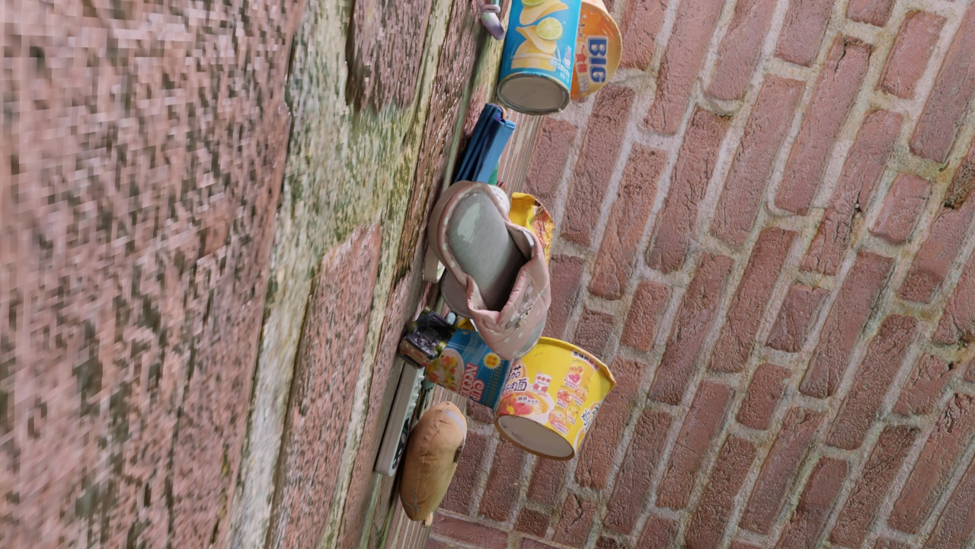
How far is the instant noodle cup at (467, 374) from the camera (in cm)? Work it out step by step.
Edge pixels: (425, 367), (498, 400)
True size across the line of sight ≈ 10.0 cm
Size in the image = √((498 − 425)² + (400 − 367)²) = 80 px
Focal length ≈ 700 px
Distance = focal length × true size ÷ size in the image = 700 × 10.0 ÷ 80 = 87.5 cm
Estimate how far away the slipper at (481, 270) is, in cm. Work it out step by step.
Edge pixels: (439, 198), (540, 335)
True size across the line of sight ≈ 17.8 cm
Size in the image = √((540 − 439)² + (335 − 198)²) = 170 px
Distance = focal length × true size ÷ size in the image = 700 × 17.8 ÷ 170 = 73.3 cm
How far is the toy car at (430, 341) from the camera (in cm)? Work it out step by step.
Edge pixels: (440, 314), (409, 361)
True size across the line of sight ≈ 5.6 cm
Size in the image = √((440 − 409)² + (361 − 314)²) = 56 px
Distance = focal length × true size ÷ size in the image = 700 × 5.6 ÷ 56 = 70.0 cm
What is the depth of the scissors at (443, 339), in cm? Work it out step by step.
Edge pixels: (455, 319), (422, 406)
True size across the line of sight ≈ 13.1 cm
Size in the image = √((455 − 422)² + (406 − 319)²) = 93 px
Distance = focal length × true size ÷ size in the image = 700 × 13.1 ÷ 93 = 98.6 cm
